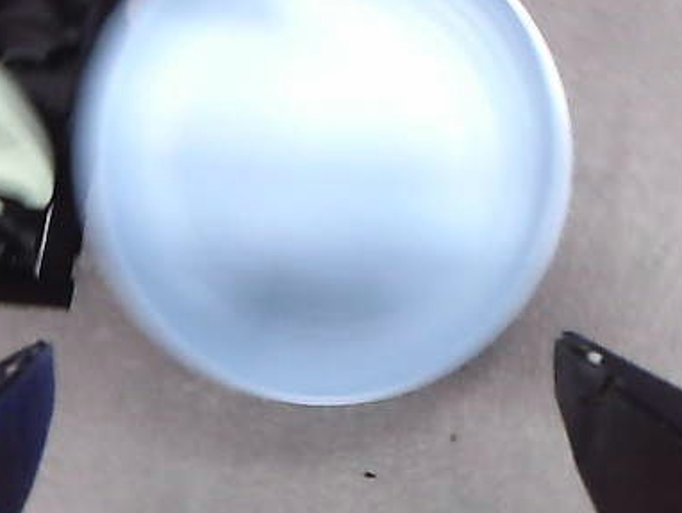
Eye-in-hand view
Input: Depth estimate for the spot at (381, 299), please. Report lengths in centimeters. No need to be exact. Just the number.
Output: 36
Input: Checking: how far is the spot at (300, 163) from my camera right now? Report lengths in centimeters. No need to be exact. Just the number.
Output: 38
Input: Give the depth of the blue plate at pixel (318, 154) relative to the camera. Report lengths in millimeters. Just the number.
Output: 381
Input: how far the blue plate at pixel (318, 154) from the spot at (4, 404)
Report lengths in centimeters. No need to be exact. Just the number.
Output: 28
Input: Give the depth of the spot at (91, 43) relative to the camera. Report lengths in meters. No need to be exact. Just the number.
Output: 0.43
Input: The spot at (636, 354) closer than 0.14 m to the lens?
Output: no
